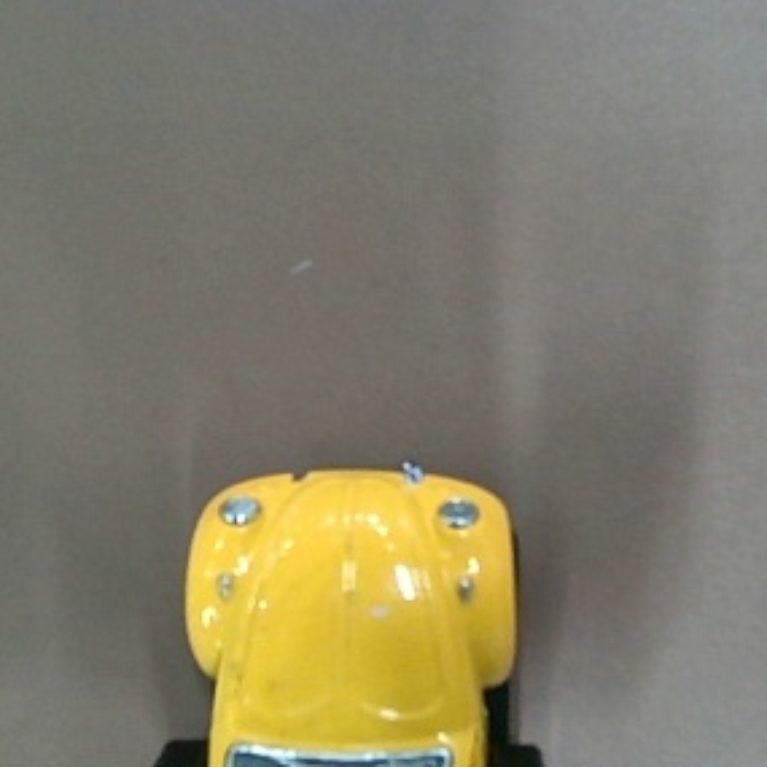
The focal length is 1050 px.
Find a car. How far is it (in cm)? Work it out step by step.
Location: (351, 593)
Edges: (208, 765), (485, 765)
Span in the image = 485 - 208 = 277 px
Physical span ≈ 3.6 cm
Distance = focal length · physical span / span in the image = 1050 · 3.6 / 277 = 13.6 cm
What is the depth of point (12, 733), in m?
0.16
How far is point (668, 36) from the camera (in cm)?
14.5
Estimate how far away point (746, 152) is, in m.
0.15
